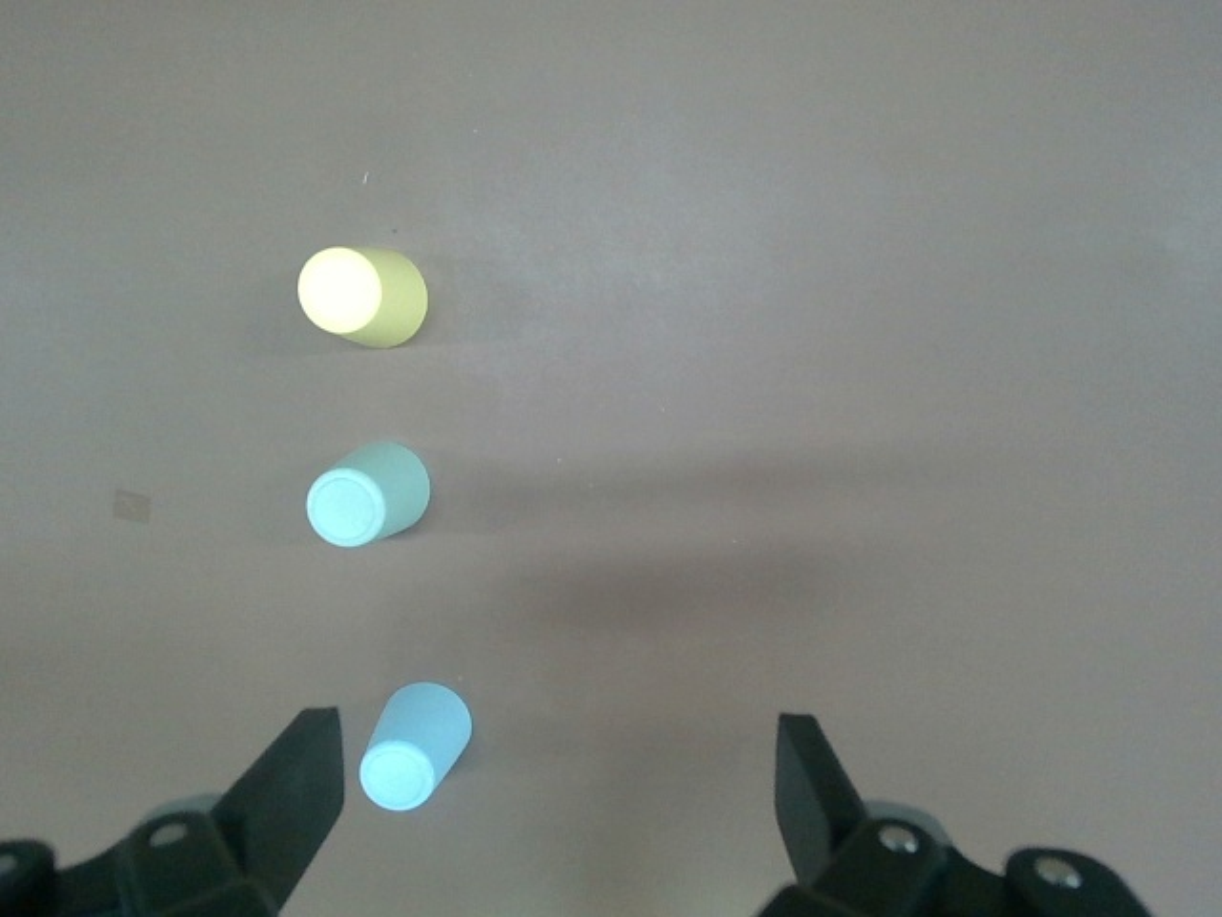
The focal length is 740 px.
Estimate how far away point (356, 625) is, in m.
0.615
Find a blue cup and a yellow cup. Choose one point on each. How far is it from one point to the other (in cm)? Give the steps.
Blue cup: pixel (371, 497), depth ≈ 51.0 cm
Yellow cup: pixel (363, 295), depth ≈ 49.4 cm
Difference across the image ≈ 13.6 cm
Depth difference = 51.0 - 49.4 = 1.6 cm
Distance = √(difference across the image² + depth difference²) = √(13.6² + 1.6²) = 13.7 cm
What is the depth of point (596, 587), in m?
0.603
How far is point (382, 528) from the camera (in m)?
0.520
